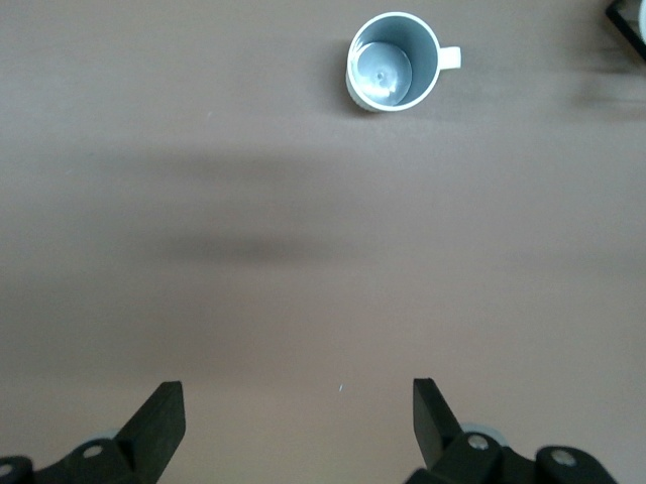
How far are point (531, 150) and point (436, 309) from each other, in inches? 8.8
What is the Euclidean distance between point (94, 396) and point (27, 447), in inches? 5.6
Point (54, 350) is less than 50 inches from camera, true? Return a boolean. True
